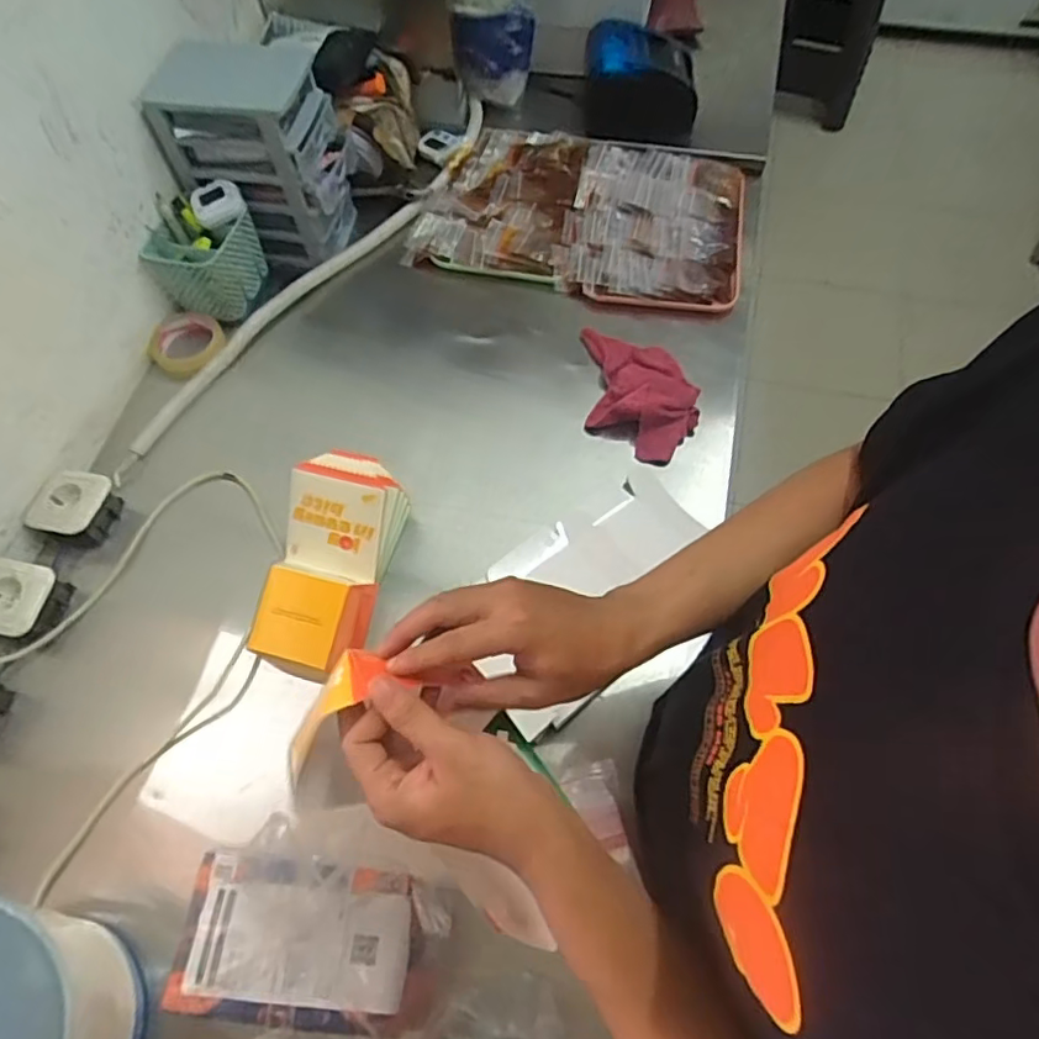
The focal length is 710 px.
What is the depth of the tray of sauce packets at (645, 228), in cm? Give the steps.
Endpoints: (568, 227), (743, 227)
Actual size ~ 26.5 cm
Size in the image = 743 - 568 = 175 px
Distance = focal length * actual size / size in the image = 710 * 26.5 / 175 = 107.5 cm
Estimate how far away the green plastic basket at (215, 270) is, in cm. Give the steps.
Endpoints: (141, 265), (267, 265)
Actual size ~ 18.0 cm
Size in the image = 267 - 141 = 126 px
Distance = focal length * actual size / size in the image = 710 * 18.0 / 126 = 101.4 cm
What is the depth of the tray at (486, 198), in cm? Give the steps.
Endpoints: (406, 245), (559, 268)
Actual size ~ 24.4 cm
Size in the image = sqrt((559 - 406)**2 + (268 - 245)**2) = 155 px
Distance = focal length * actual size / size in the image = 710 * 24.4 / 155 = 111.8 cm
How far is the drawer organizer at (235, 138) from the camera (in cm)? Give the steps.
Endpoints: (286, 42), (287, 265)
Actual size ~ 31.2 cm
Size in the image = sqrt((287 - 286)**2 + (265 - 42)**2) = 223 px
Distance = focal length * actual size / size in the image = 710 * 31.2 / 223 = 99.3 cm
